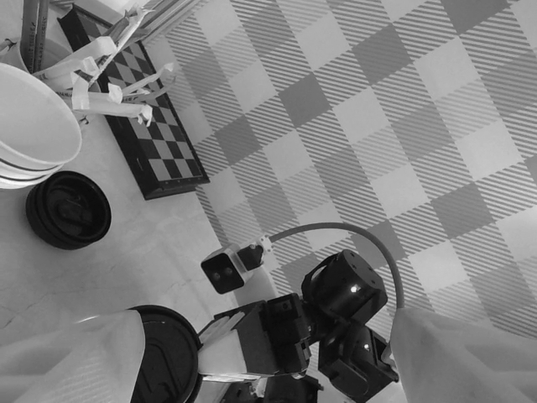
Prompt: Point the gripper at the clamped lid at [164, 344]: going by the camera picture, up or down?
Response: In the picture, down.

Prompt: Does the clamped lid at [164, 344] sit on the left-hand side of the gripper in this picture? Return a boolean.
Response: true

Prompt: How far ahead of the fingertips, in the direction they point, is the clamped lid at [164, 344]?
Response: 10.4 cm or so.

